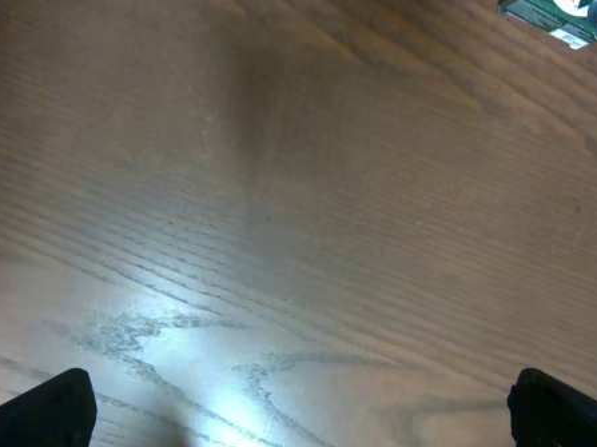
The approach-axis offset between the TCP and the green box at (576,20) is 0.220 metres.
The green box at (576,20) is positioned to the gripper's right.
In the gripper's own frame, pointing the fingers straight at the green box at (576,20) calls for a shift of 0.167 metres to the right and 0.078 metres up.
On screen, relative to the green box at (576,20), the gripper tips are lower.
